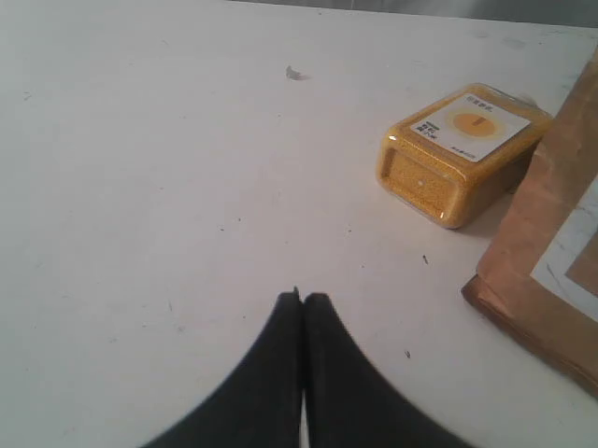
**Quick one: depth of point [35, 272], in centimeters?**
approximately 29.4 cm

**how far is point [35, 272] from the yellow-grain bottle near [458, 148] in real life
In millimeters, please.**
approximately 296 mm

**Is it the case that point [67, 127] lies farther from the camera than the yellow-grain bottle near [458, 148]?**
yes

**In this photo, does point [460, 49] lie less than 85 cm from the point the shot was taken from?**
yes

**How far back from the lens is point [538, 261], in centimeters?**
approximately 24.3 cm

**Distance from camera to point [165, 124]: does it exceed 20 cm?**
yes

